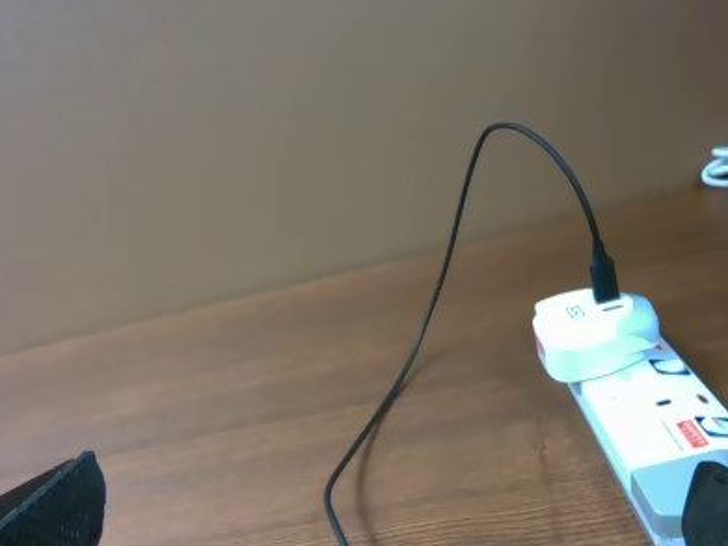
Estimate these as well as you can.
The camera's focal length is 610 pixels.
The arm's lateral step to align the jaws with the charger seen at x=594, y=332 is eleven centimetres to the right.
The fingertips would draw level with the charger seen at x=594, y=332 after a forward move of twenty-three centimetres.
